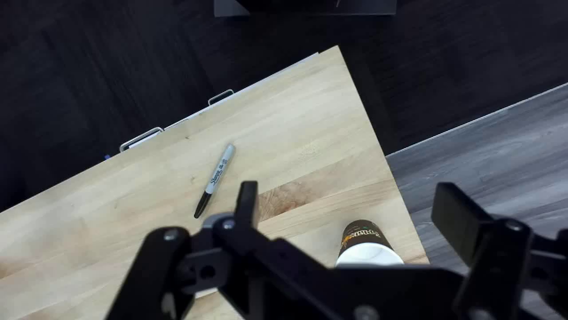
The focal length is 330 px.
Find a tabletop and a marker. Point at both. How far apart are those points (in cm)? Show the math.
Tabletop: pixel (305, 110), depth ≈ 47.5 cm
Marker: pixel (214, 180), depth ≈ 50.4 cm
Gap across the image ≈ 17.4 cm
Depth gap = 50.4 - 47.5 = 2.9 cm
Straight-line distance = sqrt(gap across the image^2 + depth gap^2) = sqrt(17.4^2 + 2.9^2) = 17.6 cm
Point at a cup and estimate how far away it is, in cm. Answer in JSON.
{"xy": [365, 243], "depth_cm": 39.1}
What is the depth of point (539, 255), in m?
0.108
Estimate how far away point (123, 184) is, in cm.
53.9
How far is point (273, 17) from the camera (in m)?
1.261
